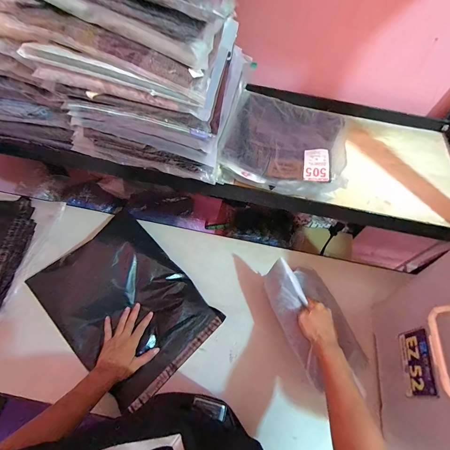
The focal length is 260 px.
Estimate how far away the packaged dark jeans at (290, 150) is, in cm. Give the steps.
Edge pixels: (223, 131), (346, 164)
Real size ≈ 31.6 cm
Size in the image = √((346 − 223)² + (164 − 131)²) = 127 px
Distance = focal length × real size ÷ size in the image = 260 × 31.6 ÷ 127 = 64.7 cm
